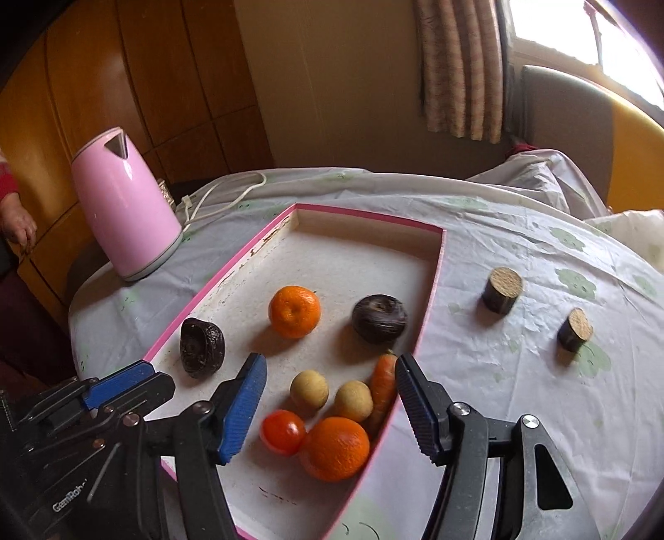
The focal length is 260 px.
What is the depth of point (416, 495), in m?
0.111
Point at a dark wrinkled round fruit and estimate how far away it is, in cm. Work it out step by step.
Position in the image: (379, 317)
Opposite edges: (351, 319), (406, 319)
Span in pixels = 406 - 351 = 55 px
True span ≈ 4.1 cm
Distance = focal length * true span / span in pixels = 260 * 4.1 / 55 = 19.4 cm
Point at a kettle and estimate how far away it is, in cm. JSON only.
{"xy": [132, 222], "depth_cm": 28.4}
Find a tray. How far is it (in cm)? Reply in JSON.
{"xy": [342, 254], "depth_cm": 27.2}
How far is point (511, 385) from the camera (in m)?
0.147
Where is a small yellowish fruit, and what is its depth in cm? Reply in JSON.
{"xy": [353, 403], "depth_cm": 13.9}
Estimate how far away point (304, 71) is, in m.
1.004
